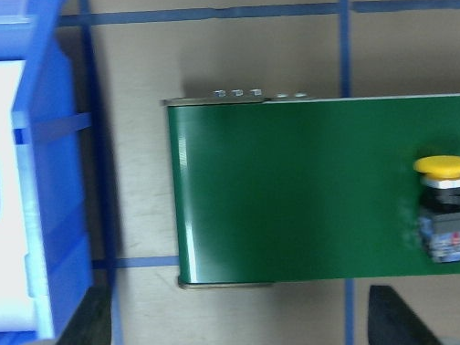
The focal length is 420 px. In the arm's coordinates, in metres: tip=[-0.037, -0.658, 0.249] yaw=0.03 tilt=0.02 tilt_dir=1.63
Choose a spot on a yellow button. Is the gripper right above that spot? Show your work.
Yellow button: at (436, 167)
Going straight down, the gripper lands at: (227, 192)
Gap right in the image ≈ 0.164 m
Gap up in the image ≈ 0.019 m
Image right, in the arm's axes = (cos(yaw), sin(yaw)) = (cos(0.03), sin(0.03)) = (1.000, 0.030)
Image up, in the arm's axes = (-sin(yaw), cos(yaw)) = (-0.030, 1.000)
Move = gap right * image right + gap up * image up = 0.164 * (1.000, 0.030) + 0.019 * (-0.030, 1.000) = (0.163, 0.024) m
Target = tip + move = (-0.037, -0.658) + (0.163, 0.024) = (0.126, -0.634) m
Length of the move = sqrt(0.163^2 + 0.024^2) = 0.165 m
Lined up (within 0.02 m)? 0.165 >= 0.02, so no
